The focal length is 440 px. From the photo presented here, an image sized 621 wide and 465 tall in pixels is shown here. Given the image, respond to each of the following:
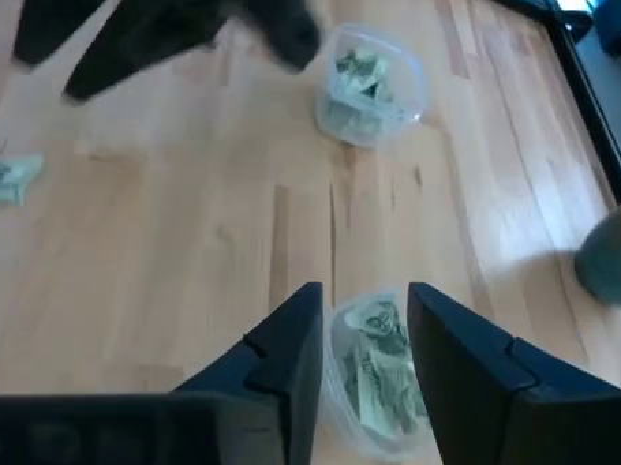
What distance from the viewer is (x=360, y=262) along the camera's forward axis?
1.040 ft

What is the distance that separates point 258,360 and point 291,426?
0.011 m

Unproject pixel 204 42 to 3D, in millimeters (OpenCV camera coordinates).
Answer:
(-56, -101, 239)

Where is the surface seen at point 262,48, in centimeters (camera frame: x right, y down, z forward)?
(-4.1, -16.0, 38.9)

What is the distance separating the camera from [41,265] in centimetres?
24.0

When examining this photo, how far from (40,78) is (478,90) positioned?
1.366 ft

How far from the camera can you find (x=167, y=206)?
284mm

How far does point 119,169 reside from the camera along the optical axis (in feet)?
0.932

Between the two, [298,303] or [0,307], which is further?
[0,307]

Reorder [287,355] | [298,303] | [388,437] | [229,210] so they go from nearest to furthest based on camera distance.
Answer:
[287,355] < [298,303] < [388,437] < [229,210]

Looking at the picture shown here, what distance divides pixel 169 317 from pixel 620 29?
143.42 inches

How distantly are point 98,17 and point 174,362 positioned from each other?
261 mm

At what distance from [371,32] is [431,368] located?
1.468 feet

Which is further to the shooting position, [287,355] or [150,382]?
[150,382]

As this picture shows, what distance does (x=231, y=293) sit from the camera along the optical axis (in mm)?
271

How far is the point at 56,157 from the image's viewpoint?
0.273 m

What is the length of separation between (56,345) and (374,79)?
27.3 cm

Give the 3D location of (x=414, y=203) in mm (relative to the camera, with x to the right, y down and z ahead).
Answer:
(86, -24, 366)

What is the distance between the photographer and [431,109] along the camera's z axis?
438 millimetres

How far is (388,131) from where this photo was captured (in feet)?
1.162

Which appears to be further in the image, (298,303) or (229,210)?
(229,210)

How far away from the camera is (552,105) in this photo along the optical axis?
53.8 centimetres

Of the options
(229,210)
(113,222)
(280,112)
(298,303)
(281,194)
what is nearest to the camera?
(298,303)
